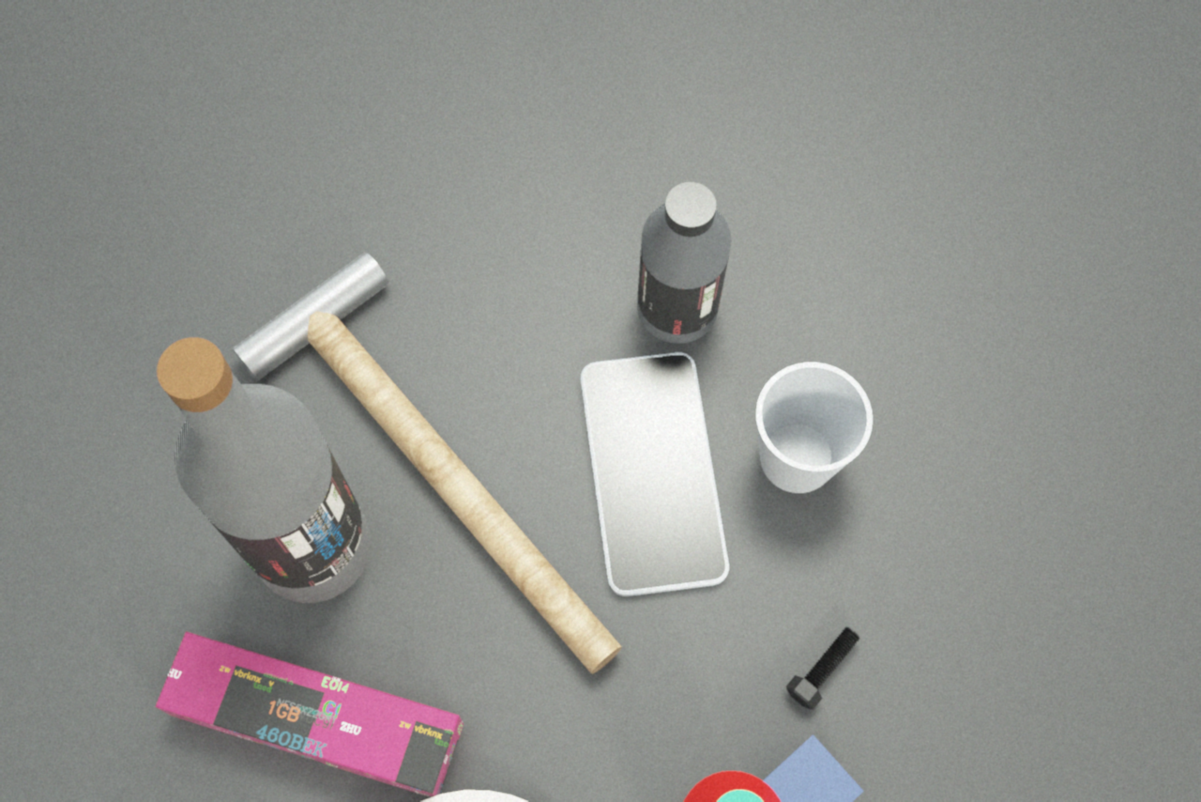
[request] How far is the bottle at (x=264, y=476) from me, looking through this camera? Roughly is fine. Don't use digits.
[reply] Seventy-three centimetres
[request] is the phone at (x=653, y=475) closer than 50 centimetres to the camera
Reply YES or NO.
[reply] NO
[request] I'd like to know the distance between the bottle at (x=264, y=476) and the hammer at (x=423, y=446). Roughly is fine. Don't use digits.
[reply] Twenty-one centimetres
